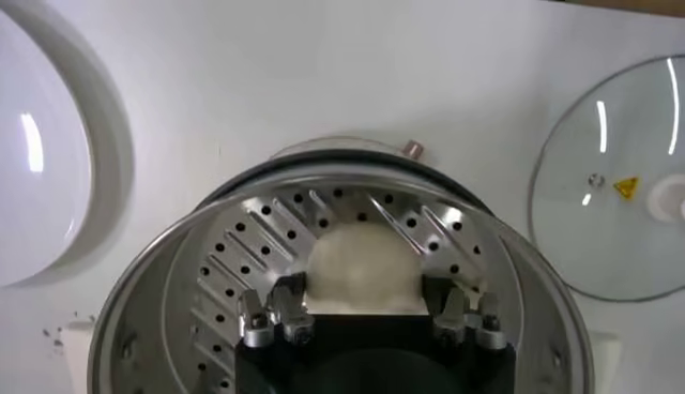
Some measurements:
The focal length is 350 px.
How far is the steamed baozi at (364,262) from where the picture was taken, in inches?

Depth: 8.5 inches.

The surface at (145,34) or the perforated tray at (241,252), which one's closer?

The perforated tray at (241,252), it seems.

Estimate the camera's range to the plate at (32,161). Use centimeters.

That's 37.1 centimeters.

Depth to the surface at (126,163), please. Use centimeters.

Approximately 38.2 centimeters.

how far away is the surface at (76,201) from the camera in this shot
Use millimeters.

376 millimeters, roughly.

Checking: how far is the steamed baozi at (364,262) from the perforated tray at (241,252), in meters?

About 0.100 meters.

